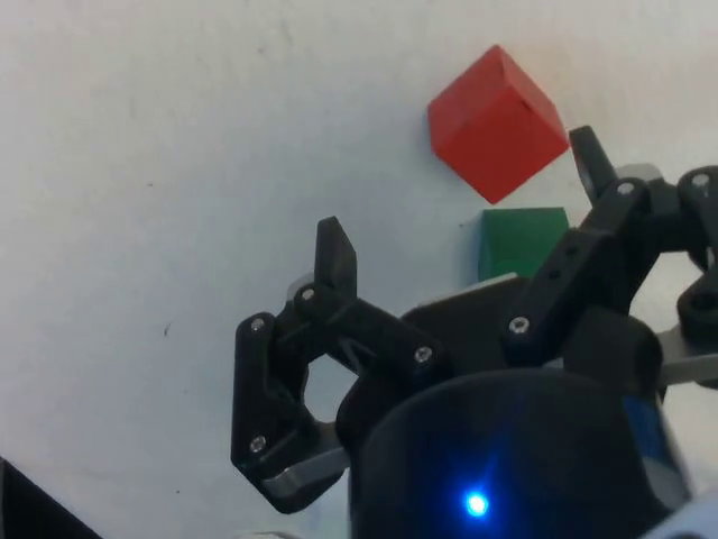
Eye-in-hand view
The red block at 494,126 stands 5.0 cm high.
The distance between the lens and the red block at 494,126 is 32.7 cm.
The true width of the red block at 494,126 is 6.0 cm.
